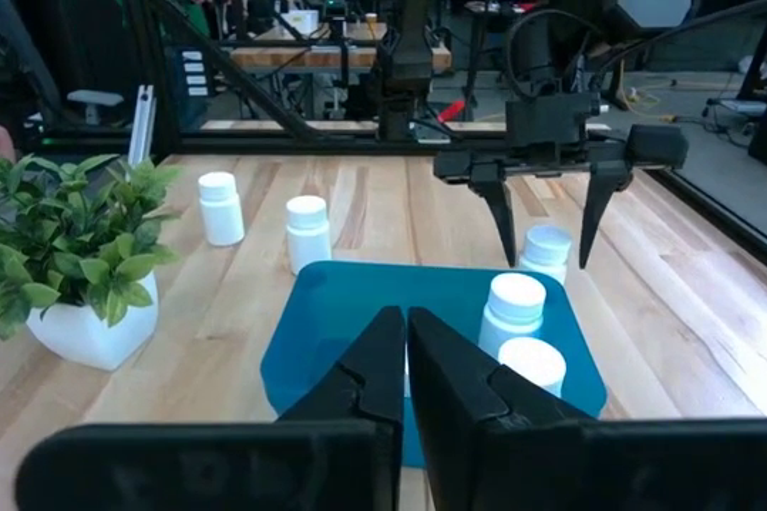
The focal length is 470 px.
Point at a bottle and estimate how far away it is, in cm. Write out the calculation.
Location: (219, 198)
Edge pixels: (216, 173), (226, 245)
Size in pixels = sqrt((226 - 216)^2 + (245 - 173)^2) = 73 px
Real size ≈ 7.6 cm
Depth = focal length * real size / size in pixels = 470 * 7.6 / 73 = 48.9 cm
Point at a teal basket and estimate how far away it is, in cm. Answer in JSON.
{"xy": [342, 291], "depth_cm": 34.8}
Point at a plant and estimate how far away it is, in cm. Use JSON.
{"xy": [20, 246], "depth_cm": 27.7}
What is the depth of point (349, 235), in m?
0.515
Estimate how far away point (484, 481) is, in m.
0.060
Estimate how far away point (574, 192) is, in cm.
61.2
